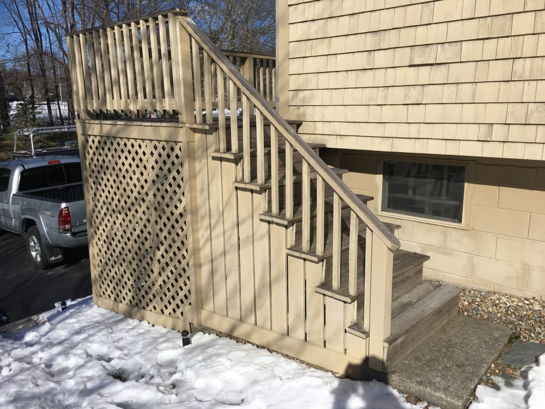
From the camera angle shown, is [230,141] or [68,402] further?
[230,141]

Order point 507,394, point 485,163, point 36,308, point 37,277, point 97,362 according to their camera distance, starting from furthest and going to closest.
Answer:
point 37,277
point 36,308
point 485,163
point 97,362
point 507,394

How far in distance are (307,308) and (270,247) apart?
527mm

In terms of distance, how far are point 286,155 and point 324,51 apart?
1.97m

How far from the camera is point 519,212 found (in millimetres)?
4234

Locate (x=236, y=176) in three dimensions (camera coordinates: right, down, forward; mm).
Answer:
(-283, -222, 3629)

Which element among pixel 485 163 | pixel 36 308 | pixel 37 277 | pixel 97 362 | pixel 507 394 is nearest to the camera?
pixel 507 394

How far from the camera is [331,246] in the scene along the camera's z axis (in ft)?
11.1

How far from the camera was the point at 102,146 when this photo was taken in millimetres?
4555

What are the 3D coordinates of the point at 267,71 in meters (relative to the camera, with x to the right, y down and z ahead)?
(-0.07, -1.76, 6.07)

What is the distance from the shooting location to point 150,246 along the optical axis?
14.2ft

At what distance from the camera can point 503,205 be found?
4.32 m

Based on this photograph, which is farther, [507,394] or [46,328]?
[46,328]

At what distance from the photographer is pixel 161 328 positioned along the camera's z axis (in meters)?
4.31

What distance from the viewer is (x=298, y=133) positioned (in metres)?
5.18

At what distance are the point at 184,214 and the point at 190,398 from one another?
155cm

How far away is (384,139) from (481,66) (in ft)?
3.43

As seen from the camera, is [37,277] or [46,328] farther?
[37,277]

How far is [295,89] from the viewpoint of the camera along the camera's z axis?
4.99 m

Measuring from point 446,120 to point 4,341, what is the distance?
439 cm

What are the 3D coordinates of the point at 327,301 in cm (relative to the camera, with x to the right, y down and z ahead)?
(37, 67, 313)

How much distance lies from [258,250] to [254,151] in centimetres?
82

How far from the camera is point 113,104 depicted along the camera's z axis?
4.38 meters
